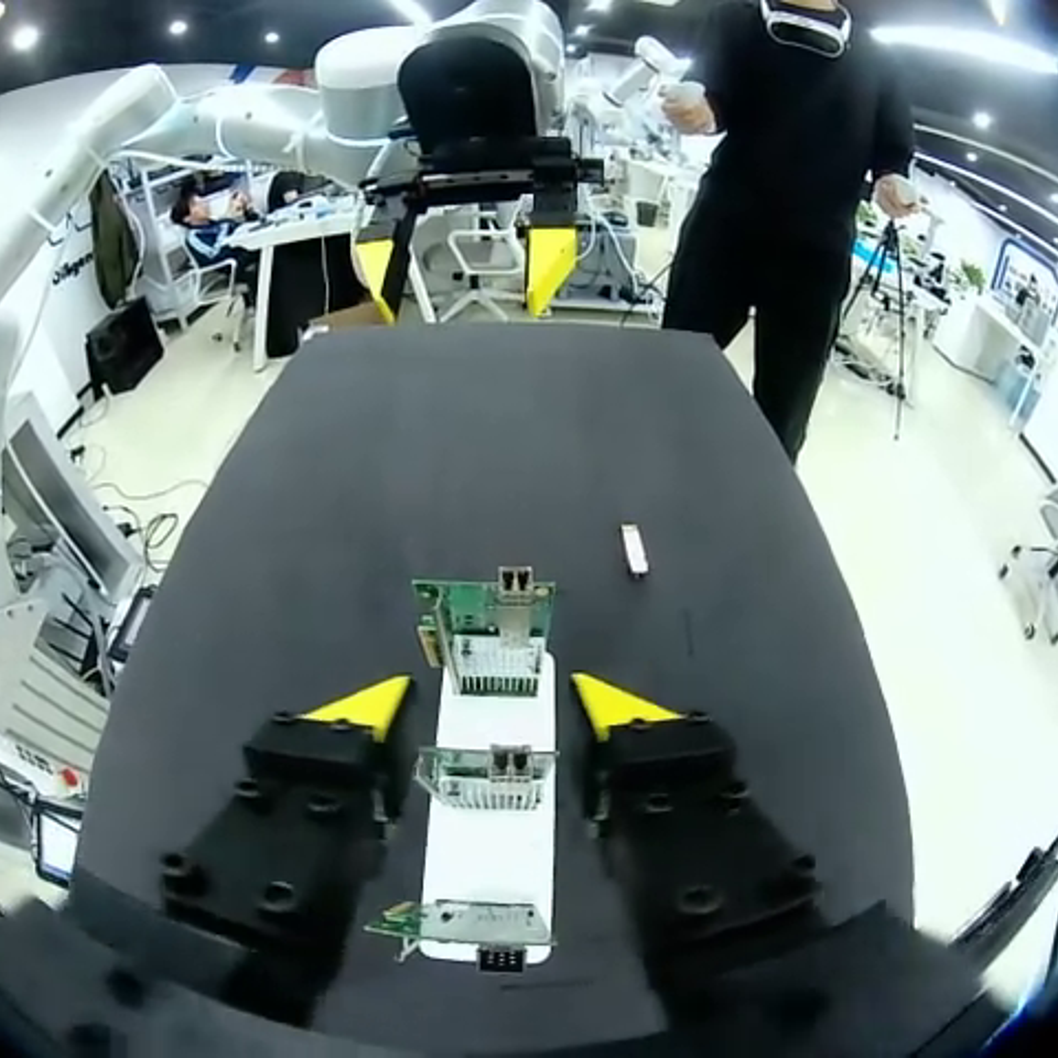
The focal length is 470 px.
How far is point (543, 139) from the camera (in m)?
0.192
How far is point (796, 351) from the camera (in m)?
0.934
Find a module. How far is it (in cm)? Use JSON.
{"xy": [481, 629], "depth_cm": 22.7}
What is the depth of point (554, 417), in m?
0.523
